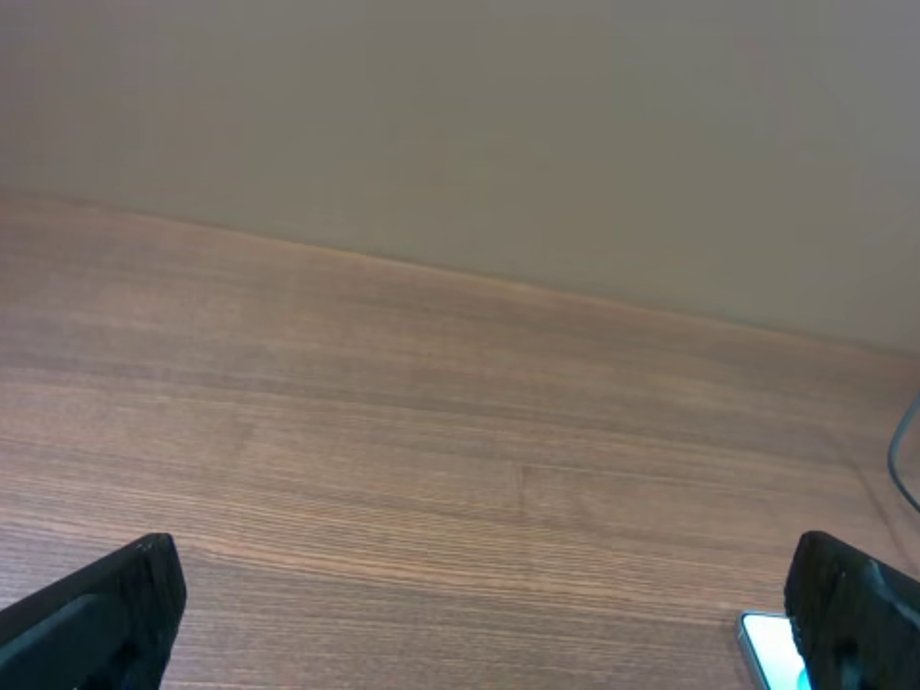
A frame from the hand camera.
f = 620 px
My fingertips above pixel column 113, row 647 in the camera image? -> yes
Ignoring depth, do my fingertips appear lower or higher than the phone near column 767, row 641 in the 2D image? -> higher
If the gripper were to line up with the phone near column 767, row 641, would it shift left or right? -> right
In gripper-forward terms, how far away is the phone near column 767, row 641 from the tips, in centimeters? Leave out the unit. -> 13.6
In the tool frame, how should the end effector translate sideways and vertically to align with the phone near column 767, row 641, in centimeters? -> 13.6 to the right, then 18.9 down
